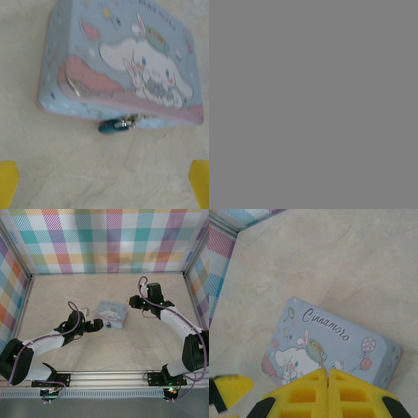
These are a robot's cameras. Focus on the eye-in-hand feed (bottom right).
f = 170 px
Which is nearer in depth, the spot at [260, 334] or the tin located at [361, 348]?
the tin located at [361, 348]
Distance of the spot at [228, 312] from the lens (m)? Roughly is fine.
0.58 meters, roughly.
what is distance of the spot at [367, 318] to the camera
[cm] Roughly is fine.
Around 26 centimeters.
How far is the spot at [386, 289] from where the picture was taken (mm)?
The spot at [386, 289] sits about 254 millimeters away.
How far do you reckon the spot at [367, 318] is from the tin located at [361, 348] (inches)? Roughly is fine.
Close to 4 inches.
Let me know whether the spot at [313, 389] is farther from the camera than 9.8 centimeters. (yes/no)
No
